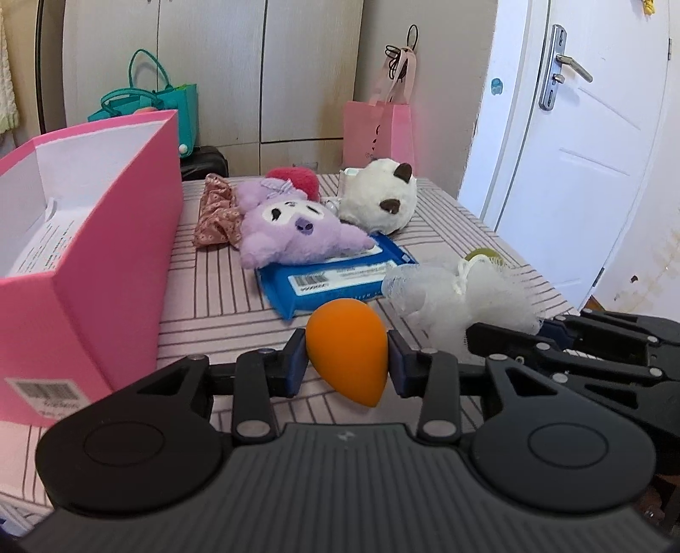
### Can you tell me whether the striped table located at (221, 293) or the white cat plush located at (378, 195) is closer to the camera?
That's the striped table.

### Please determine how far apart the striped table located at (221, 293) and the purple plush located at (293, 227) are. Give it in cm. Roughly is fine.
It's about 8 cm.

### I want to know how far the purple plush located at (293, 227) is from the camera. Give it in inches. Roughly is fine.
That's 9 in.

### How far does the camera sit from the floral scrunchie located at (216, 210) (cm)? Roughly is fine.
It's roughly 26 cm from the lens.

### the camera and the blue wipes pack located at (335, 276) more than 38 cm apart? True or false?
False

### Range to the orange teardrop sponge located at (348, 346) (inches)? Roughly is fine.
I'd say 5 in.

